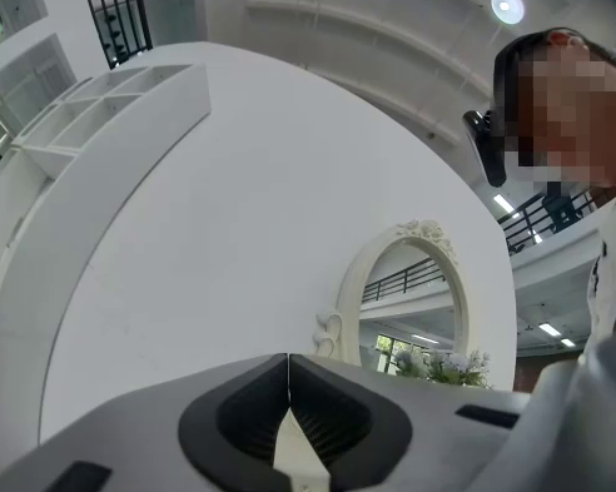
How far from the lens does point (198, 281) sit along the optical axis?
0.45 meters

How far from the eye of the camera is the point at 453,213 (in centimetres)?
86.4

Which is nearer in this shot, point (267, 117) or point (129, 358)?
point (129, 358)

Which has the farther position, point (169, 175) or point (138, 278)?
point (169, 175)

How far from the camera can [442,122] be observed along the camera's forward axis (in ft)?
12.13

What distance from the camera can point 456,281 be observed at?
0.63m

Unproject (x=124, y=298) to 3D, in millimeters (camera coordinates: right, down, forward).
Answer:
(-510, 139, 375)

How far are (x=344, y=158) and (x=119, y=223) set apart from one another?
3.003 ft

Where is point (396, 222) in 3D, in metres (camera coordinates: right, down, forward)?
(0.346, -0.096, 0.718)

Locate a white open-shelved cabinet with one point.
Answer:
(95,107)

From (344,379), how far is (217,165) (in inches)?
29.80

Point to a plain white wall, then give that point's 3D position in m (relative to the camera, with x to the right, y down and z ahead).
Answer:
(263, 180), at (-0.155, -0.234, 0.649)

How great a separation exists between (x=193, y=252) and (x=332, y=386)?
53.7cm

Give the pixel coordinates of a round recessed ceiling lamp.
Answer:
[506,5]

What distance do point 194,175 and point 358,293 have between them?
671 mm

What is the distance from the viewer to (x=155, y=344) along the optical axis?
35.4cm

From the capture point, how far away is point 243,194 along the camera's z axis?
0.60m

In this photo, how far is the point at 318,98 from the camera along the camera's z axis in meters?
1.05

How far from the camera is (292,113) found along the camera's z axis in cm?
89.5

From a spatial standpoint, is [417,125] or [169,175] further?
[417,125]
